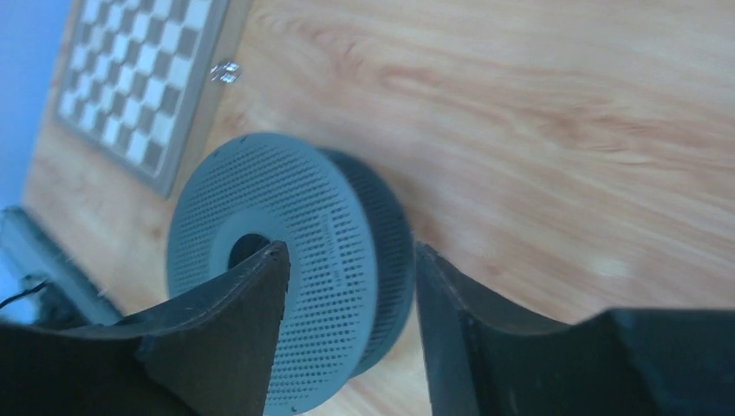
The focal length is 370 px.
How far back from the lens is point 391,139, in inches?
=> Its depth is about 11 inches.
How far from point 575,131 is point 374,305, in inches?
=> It comes to 7 inches.
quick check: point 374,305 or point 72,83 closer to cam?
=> Point 374,305, I think.
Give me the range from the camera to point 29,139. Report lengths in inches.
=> About 24 inches.
